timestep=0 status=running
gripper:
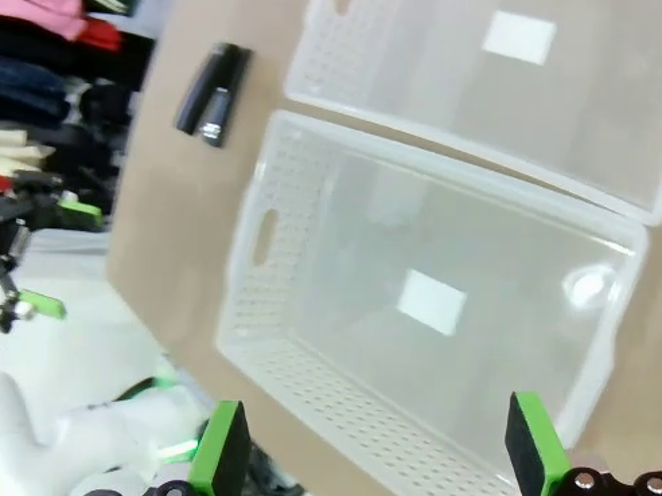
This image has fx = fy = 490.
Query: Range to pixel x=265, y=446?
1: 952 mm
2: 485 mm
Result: 2
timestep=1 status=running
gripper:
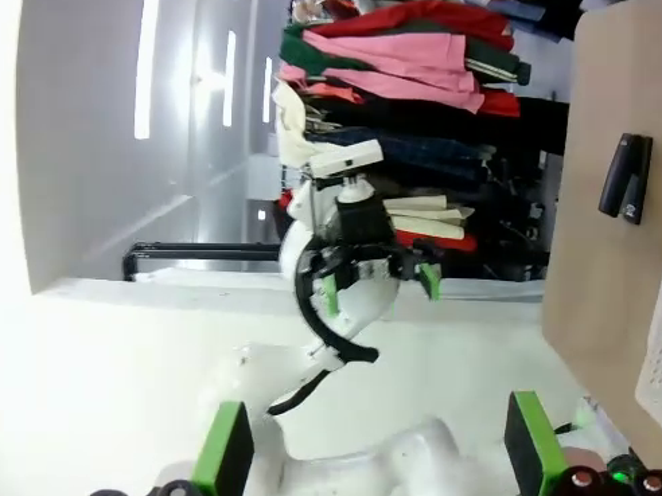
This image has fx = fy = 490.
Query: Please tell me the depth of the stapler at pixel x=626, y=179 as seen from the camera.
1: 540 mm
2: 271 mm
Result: 1
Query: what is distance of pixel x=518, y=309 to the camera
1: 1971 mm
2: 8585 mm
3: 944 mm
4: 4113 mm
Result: 1
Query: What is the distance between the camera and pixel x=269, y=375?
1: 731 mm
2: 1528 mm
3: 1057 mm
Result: 1
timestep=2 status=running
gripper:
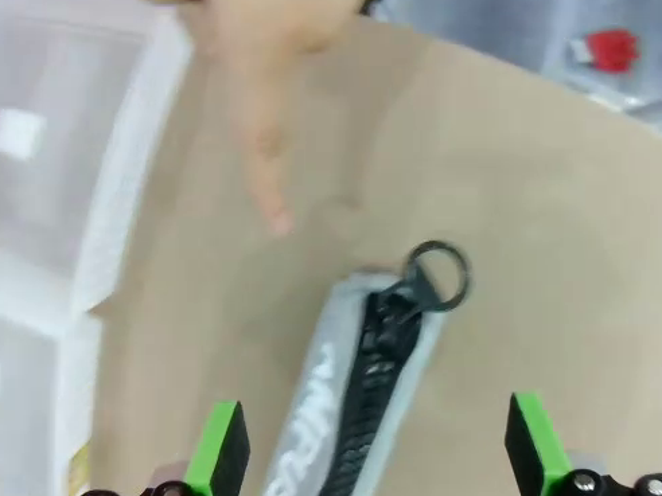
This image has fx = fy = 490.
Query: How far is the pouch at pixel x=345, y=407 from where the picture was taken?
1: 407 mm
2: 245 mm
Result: 2
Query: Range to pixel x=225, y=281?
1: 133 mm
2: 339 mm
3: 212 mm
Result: 2
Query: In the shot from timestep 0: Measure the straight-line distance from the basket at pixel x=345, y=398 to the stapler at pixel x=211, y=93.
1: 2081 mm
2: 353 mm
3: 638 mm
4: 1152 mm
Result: 2
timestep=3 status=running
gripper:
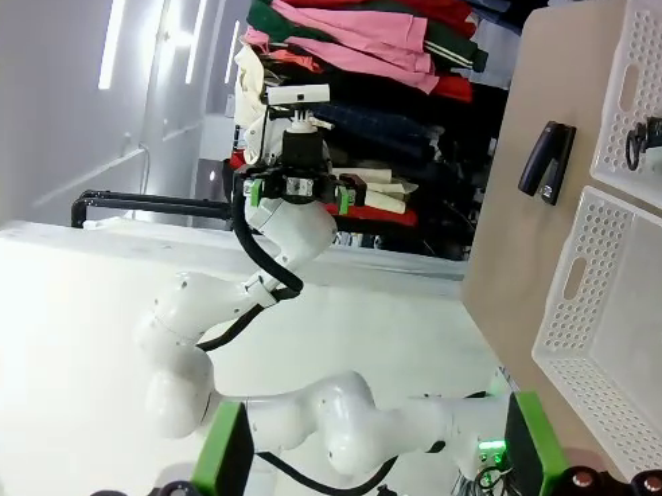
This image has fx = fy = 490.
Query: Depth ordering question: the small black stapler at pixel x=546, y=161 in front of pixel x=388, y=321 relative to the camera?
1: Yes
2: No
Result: 1
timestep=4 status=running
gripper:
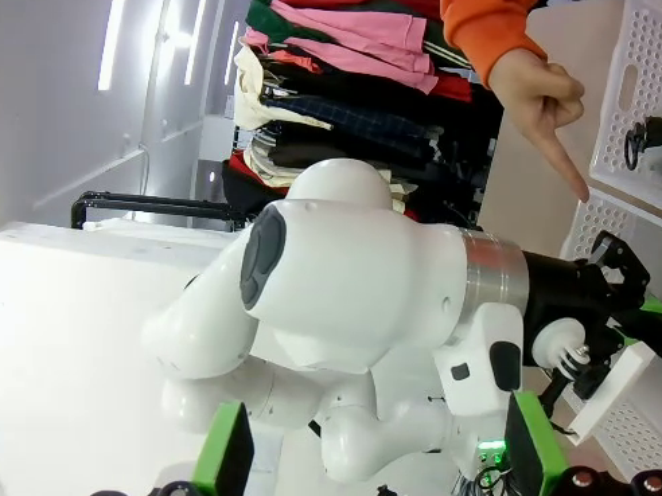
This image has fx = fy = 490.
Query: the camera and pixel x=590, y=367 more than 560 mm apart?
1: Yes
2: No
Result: 2
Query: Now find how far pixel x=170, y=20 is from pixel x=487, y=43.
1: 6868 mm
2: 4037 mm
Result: 2
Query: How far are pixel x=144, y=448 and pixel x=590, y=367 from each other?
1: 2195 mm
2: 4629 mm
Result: 1
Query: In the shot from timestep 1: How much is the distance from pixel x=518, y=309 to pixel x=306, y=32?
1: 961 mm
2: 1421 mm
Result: 2
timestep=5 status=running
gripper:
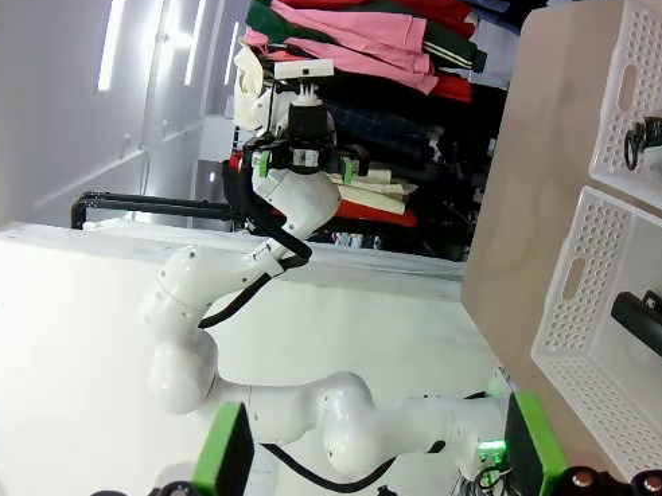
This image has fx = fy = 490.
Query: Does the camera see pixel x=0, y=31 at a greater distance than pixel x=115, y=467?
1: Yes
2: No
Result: 2
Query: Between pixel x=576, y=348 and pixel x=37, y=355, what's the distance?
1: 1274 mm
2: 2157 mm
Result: 2
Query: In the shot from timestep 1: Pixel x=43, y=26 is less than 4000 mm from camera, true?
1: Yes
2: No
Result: 1
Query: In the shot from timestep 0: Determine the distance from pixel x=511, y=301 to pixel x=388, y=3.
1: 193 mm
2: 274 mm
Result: 2
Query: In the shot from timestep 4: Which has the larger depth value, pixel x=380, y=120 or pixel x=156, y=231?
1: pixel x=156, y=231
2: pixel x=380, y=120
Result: 1
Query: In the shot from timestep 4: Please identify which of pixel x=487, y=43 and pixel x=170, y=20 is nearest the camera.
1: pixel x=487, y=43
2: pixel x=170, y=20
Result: 1
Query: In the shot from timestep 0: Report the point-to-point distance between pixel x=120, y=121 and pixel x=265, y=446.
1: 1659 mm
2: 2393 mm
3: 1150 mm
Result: 2
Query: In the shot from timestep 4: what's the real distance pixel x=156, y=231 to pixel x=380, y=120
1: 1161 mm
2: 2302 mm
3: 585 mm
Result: 1
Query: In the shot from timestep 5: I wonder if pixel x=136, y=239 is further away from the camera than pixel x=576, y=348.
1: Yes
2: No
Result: 1
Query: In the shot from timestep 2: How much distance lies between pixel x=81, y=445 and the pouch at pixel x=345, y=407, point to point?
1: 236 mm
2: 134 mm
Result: 1
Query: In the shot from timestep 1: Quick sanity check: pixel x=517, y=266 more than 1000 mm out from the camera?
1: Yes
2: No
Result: 1
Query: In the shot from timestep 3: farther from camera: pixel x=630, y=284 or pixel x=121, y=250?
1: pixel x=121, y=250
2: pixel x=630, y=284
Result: 1
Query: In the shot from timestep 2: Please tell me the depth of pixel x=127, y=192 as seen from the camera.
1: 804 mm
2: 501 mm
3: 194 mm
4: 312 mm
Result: 4
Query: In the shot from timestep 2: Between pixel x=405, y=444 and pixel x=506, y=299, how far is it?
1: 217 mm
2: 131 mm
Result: 2
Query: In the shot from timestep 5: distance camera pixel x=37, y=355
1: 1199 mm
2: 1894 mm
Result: 2
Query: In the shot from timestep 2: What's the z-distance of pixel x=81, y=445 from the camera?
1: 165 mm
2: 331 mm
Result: 2
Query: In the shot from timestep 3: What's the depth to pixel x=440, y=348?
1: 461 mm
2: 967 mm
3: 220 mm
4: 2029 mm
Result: 4
